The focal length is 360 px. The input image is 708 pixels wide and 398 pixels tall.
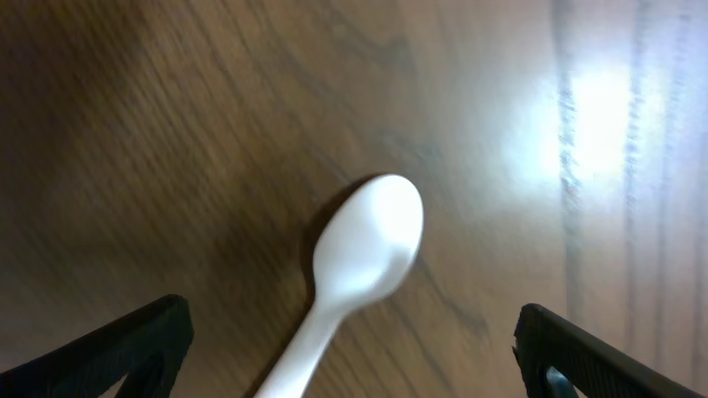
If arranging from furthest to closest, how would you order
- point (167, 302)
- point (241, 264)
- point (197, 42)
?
point (241, 264), point (197, 42), point (167, 302)

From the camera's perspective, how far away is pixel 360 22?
0.367 ft

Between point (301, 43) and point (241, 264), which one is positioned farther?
point (241, 264)

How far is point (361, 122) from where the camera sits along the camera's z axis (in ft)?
0.395

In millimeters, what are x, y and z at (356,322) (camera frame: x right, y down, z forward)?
(2, 49, 142)

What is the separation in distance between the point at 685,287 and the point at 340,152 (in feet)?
0.484

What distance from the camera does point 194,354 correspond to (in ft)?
0.472

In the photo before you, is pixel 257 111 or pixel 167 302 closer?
pixel 167 302

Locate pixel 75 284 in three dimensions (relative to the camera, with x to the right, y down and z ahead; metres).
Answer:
(-0.104, 0.033, 0.134)

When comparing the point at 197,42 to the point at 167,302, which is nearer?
the point at 167,302

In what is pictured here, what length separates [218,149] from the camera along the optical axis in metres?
0.122

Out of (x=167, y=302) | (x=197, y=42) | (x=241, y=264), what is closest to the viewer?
(x=167, y=302)

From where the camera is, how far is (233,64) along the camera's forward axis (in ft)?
0.375

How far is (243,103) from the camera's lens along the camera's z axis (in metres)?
0.118

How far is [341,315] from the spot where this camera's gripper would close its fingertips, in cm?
4.6

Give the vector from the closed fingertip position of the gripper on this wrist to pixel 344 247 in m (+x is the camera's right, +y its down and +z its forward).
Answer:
(-0.002, -0.017, 0.034)

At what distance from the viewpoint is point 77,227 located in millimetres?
128

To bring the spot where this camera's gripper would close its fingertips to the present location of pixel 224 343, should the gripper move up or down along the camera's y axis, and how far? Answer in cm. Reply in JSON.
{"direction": "down", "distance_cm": 2.4}

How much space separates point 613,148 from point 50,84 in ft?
0.624

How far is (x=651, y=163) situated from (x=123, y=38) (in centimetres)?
18.3

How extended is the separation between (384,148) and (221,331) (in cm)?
9.5

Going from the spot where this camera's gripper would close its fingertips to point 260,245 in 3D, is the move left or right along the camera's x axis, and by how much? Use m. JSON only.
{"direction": "left", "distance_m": 0.033}

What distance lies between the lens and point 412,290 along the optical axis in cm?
13.8

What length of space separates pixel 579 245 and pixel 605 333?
44 mm

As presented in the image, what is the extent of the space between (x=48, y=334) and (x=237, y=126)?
0.113 meters

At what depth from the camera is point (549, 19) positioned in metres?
0.113

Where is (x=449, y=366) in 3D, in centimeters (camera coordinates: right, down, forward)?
(4.1, 7.1, 14.9)
